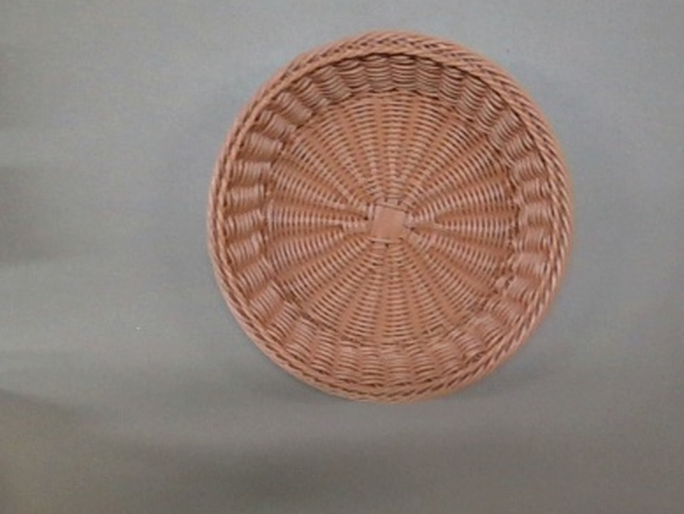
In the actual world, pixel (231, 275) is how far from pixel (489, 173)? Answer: About 9.2 inches
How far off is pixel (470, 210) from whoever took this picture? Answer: About 23.1 inches
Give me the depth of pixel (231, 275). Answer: About 22.3 inches
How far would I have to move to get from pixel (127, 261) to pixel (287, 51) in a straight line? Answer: About 9.0 inches
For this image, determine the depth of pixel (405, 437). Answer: About 24.4 inches
